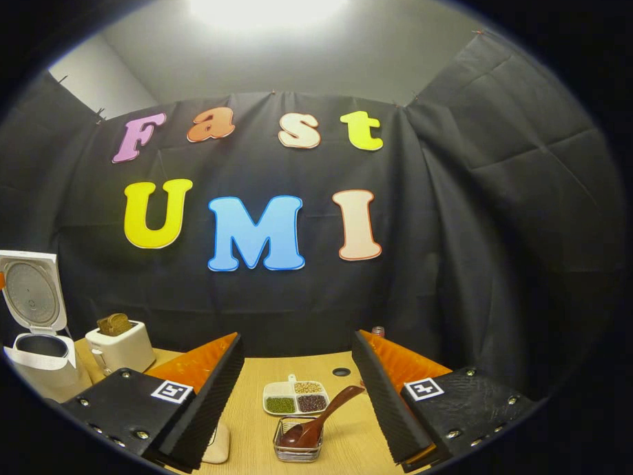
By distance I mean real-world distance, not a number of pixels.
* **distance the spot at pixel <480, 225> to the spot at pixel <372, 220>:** 434 mm
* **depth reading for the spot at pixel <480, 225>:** 642 mm
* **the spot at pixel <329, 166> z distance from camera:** 865 mm
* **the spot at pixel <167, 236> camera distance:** 694 mm
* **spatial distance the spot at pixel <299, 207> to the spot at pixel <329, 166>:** 244 mm
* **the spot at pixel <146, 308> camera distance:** 629 mm
